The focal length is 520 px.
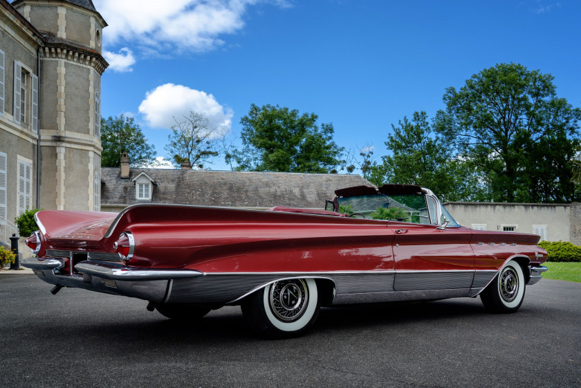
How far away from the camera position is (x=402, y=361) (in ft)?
11.7

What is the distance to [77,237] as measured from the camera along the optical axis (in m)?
4.05

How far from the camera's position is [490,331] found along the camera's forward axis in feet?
15.4

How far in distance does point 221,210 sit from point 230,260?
374mm

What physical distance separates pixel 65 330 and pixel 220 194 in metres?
31.0

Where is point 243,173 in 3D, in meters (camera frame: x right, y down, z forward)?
(-3.47, -1.49, 38.19)

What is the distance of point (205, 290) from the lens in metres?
3.69

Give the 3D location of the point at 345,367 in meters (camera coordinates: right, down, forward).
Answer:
(0.36, 1.12, 3.38)

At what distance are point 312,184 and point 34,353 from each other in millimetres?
34464

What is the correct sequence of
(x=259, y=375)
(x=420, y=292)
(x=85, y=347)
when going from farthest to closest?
(x=420, y=292) → (x=85, y=347) → (x=259, y=375)

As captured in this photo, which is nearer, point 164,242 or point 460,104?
point 164,242

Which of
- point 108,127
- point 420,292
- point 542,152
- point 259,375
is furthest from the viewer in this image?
point 108,127

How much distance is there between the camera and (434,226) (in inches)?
207

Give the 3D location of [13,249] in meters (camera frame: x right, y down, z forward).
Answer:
(-6.94, 1.38, 13.08)

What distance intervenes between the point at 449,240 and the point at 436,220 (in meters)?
0.25

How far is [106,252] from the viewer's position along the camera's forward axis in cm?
371

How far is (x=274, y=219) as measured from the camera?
4.07m

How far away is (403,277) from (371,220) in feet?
2.05

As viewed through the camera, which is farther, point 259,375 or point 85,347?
point 85,347

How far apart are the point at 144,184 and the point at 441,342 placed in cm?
3250

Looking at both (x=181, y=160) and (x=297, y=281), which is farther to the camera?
(x=181, y=160)

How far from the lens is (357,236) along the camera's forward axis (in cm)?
446

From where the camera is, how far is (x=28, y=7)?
63.9 feet
